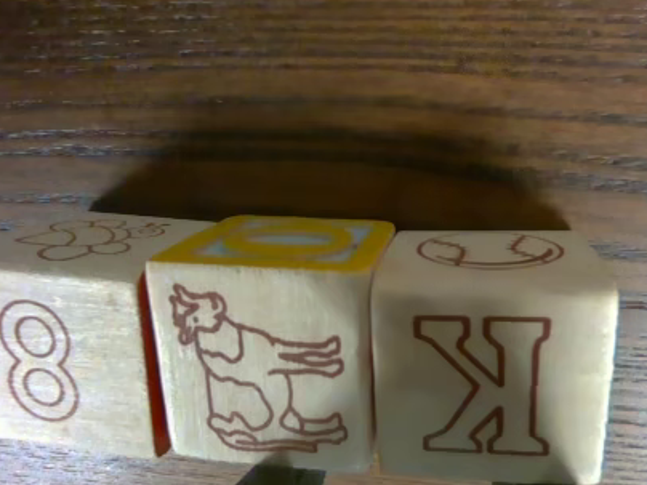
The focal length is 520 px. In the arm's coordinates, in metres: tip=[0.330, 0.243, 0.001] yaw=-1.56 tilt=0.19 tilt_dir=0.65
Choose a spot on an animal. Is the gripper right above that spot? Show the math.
Animal: pixel (76, 239)
Going straight down, the gripper lands at: (409, 420)
Offset right in the picture ≈ -0.052 m
Offset up in the picture ≈ 0.040 m
Picture right, in the arm's axes = (cos(yaw), sin(yaw)) = (cos(-1.56), sin(-1.56)) = (0.011, -1.000)
Picture up, in the arm's axes = (-sin(yaw), cos(yaw)) = (1.000, 0.011)
Move = offset right * picture right + offset up * picture up = -0.052 * (0.011, -1.000) + 0.040 * (1.000, 0.011) = (0.039, 0.052) m
Target = tip + move = (0.330, 0.243) + (0.039, 0.052) = (0.369, 0.295) m
Length of the move = sqrt(0.039^2 + 0.052^2) = 0.065 m
Lined up (within 0.02 m)? 0.065 >= 0.02, so no
